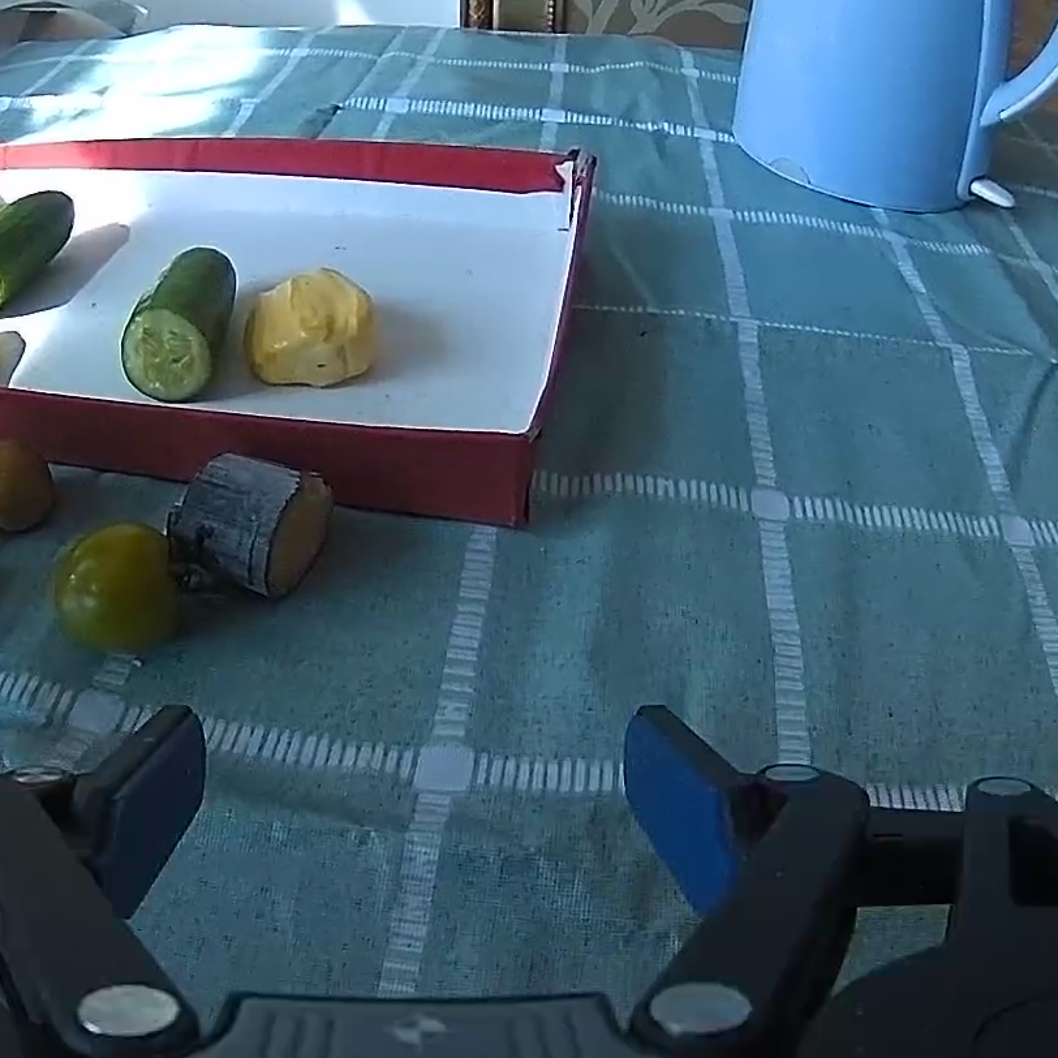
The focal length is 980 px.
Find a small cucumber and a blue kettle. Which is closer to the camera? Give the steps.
Small cucumber: at (175, 331), depth ≈ 31.5 cm
Blue kettle: at (877, 90), depth ≈ 42.8 cm
Compare the depths: 31.5 < 42.8
Closer to the camera: small cucumber
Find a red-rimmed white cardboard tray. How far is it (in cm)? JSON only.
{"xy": [464, 244], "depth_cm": 40.1}
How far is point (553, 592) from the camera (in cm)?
26.8
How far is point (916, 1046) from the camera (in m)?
0.048
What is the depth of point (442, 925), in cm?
19.6
